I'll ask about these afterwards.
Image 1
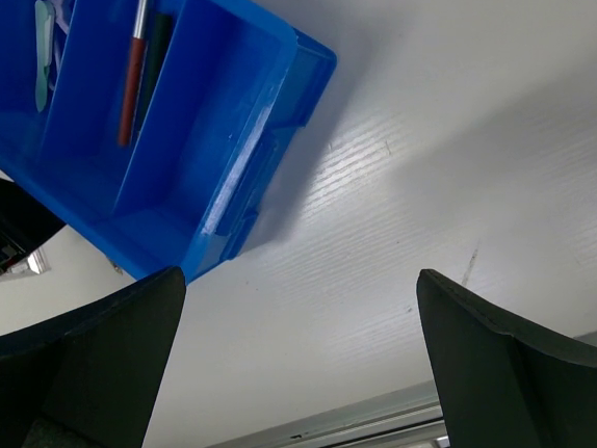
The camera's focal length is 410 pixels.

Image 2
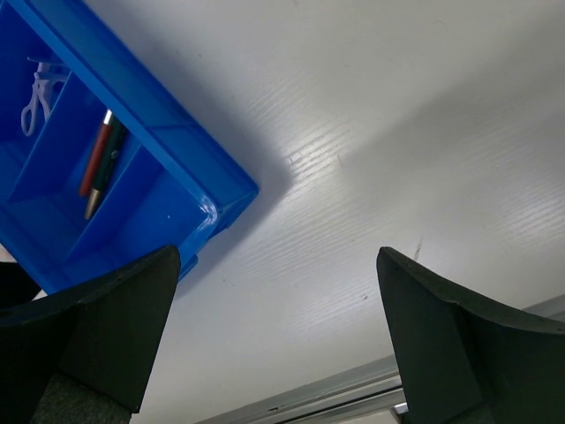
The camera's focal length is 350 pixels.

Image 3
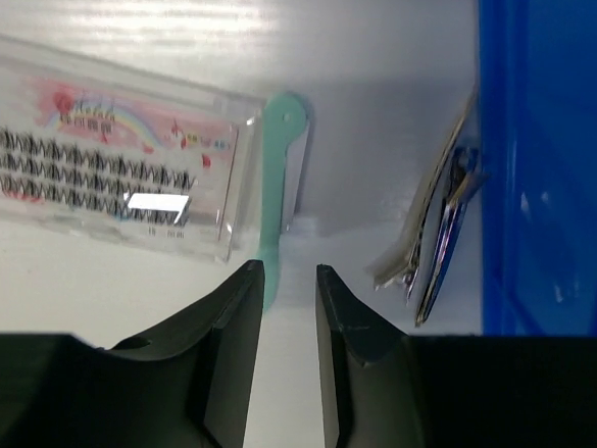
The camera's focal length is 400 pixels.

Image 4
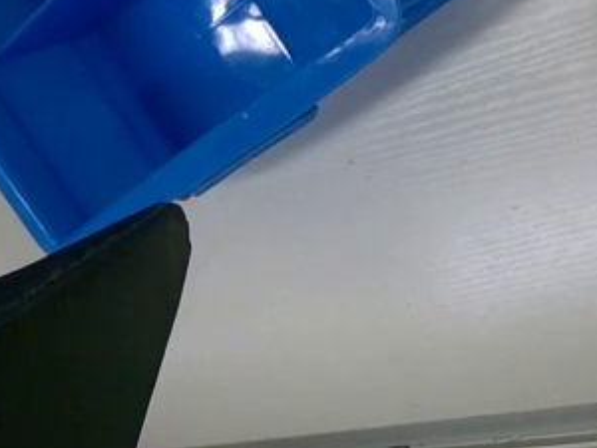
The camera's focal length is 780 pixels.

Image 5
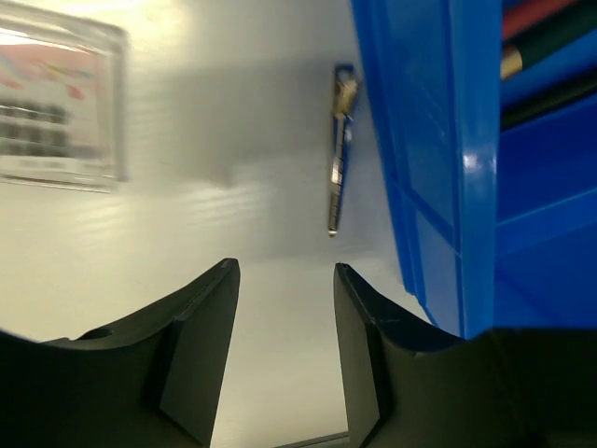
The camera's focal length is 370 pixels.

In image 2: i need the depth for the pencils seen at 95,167 ~13.7 in
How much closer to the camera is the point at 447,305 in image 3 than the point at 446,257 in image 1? 4.3 in
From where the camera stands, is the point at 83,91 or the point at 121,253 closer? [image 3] the point at 83,91
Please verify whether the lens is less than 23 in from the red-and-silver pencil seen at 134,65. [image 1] yep
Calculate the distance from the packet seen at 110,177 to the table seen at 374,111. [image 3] ~3.9 in
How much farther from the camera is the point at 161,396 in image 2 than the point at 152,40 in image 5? 11.3 in
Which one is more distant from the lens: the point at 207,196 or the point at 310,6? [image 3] the point at 207,196
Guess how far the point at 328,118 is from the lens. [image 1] ~11.7 in
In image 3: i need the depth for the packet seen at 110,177 ~5.9 in
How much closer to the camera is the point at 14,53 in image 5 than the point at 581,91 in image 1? 3.9 in
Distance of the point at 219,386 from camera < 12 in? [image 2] nope
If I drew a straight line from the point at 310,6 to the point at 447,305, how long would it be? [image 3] ~5.2 in
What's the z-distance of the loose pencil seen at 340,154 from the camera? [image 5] ~6.8 in
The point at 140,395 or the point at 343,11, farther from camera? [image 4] the point at 343,11
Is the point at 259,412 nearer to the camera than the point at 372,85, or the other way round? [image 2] the point at 372,85
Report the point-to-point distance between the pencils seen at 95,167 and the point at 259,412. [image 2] ~12.4 in
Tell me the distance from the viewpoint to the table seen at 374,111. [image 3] ~5.4 in
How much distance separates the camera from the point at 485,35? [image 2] ~9.0 in
